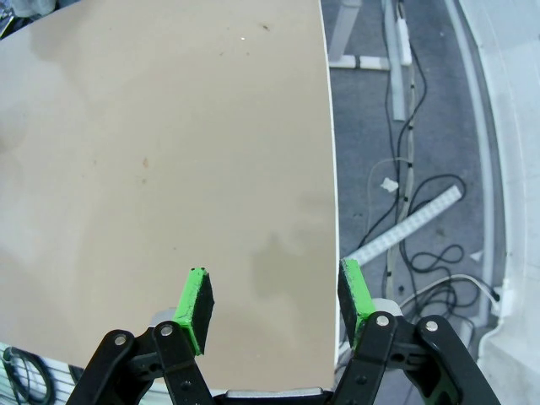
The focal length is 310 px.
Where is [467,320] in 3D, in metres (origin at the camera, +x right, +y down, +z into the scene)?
(0.927, 0.524, 1.159)

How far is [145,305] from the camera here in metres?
0.347

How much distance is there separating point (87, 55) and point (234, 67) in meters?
0.234

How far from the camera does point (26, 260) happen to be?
35.4 cm

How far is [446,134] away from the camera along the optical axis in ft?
3.874

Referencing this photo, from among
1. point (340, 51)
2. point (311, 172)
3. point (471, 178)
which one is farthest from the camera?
point (471, 178)

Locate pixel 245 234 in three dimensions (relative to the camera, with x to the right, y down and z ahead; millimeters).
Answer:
(-29, 30, 343)

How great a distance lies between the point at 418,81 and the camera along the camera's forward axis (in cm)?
119.1

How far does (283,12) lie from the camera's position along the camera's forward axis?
1.122ft

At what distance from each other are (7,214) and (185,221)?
322 millimetres

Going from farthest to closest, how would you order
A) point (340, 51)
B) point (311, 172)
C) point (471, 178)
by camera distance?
1. point (471, 178)
2. point (340, 51)
3. point (311, 172)

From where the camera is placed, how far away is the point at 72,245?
351 mm

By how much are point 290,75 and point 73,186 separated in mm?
316

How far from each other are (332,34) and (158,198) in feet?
3.769

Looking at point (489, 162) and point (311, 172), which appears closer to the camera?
point (311, 172)

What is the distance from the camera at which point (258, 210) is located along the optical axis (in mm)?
342

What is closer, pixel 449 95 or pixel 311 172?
pixel 311 172

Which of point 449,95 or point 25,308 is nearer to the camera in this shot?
point 25,308

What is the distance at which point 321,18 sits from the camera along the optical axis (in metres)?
0.341

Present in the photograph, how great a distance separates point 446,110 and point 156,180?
1.323 metres

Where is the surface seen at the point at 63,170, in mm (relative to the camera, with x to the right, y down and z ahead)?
(-286, -54, 353)

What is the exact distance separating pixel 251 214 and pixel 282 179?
0.053 m

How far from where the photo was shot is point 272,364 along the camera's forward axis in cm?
34.3
